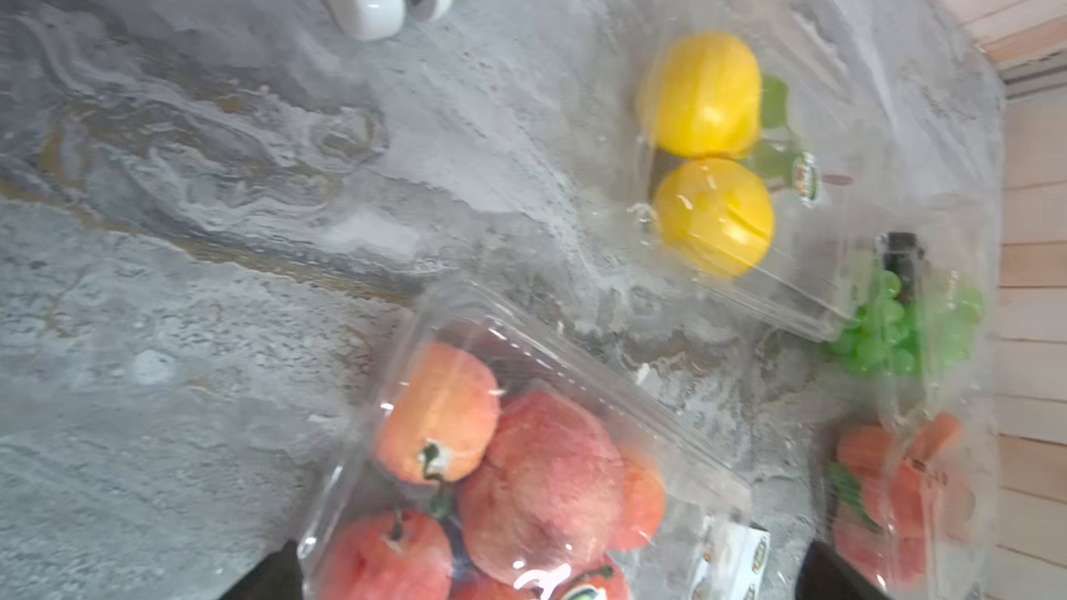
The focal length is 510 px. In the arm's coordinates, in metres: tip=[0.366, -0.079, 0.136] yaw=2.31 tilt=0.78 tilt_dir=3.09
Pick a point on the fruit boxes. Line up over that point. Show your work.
Fruit boxes: pixel (517, 506)
Spot straight below the gripper: (399, 459)
Offset right in the image: about 0.036 m
Offset up in the image: about -0.018 m
Image right, in the arm's axes = (cos(yaw), sin(yaw)) = (cos(2.31), sin(2.31)) = (-0.674, 0.739)
Image up, in the arm's axes = (-sin(yaw), cos(yaw)) = (-0.739, -0.674)
Move = offset right * image right + offset up * image up = 0.036 * (-0.674, 0.739) + (-0.018) * (-0.739, -0.674) = (-0.011, 0.039) m
Target = tip + move = (0.366, -0.079) + (-0.011, 0.039) = (0.355, -0.040) m
Distance to move = sqrt((-0.011)^2 + 0.039^2) = 0.041 m
Lined up already (within 0.02 m)? 0.041 >= 0.02, so no
